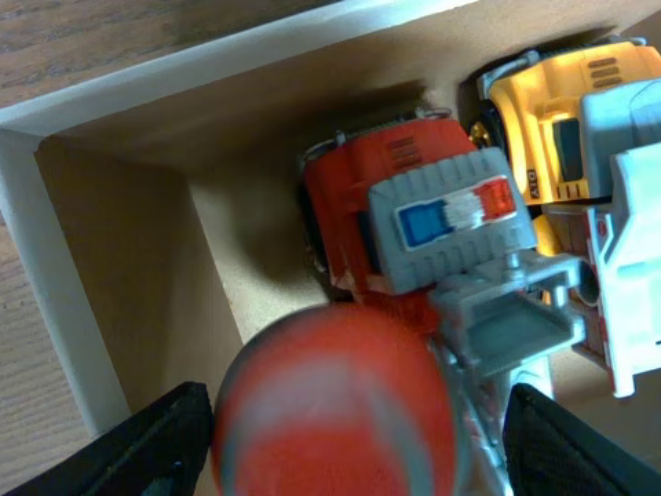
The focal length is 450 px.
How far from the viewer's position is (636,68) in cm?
12.6

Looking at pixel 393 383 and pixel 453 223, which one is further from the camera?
pixel 453 223

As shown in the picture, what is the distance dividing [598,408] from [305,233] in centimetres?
14.8

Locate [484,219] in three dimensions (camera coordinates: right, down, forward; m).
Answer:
(0.040, -0.007, 0.115)

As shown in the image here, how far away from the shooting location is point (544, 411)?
0.077 metres

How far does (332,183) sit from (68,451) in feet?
0.531

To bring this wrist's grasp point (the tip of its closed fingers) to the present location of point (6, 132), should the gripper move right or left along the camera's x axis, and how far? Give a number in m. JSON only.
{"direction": "left", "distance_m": 0.063}

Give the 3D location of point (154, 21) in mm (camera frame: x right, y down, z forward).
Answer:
(-66, -86, 171)

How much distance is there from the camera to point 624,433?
18.9 centimetres

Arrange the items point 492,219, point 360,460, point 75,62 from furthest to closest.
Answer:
point 75,62
point 492,219
point 360,460

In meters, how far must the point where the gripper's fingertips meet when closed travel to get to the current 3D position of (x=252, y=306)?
0.094

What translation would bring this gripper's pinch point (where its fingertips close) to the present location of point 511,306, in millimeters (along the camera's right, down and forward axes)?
(40, -20, 9)

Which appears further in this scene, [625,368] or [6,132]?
[625,368]

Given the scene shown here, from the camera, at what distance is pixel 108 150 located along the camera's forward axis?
118mm

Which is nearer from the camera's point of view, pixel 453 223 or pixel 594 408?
pixel 453 223

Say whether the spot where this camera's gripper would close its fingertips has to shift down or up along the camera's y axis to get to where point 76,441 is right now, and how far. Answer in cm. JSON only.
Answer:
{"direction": "down", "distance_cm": 4.7}

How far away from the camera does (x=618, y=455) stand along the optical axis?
0.062m

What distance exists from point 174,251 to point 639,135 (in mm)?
137

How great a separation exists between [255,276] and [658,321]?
13.6 cm

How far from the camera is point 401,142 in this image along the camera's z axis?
12.7 centimetres

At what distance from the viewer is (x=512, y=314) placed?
0.339ft

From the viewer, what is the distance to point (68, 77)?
173 mm

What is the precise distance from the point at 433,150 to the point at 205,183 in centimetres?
9.2

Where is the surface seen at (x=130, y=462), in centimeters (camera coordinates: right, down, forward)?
(-3.0, 3.3, 6.9)

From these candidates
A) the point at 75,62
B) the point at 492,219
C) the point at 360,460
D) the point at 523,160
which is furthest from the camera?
the point at 75,62

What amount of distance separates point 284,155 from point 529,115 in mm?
89

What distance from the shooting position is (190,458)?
0.092 metres
